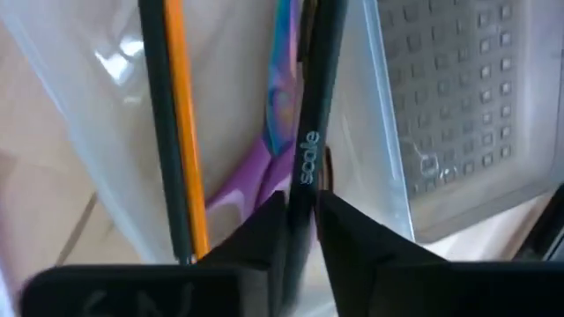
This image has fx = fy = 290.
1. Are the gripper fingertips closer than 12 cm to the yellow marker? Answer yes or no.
Yes.
